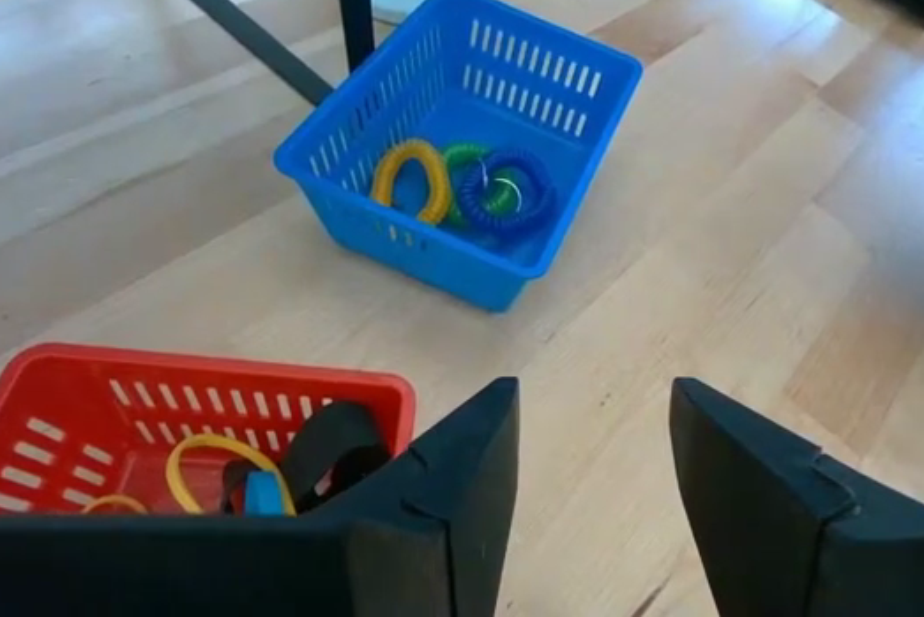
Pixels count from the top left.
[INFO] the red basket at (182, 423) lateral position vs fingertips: 132 mm to the left
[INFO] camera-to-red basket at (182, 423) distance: 193 mm
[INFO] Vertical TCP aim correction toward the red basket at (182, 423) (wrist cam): Down
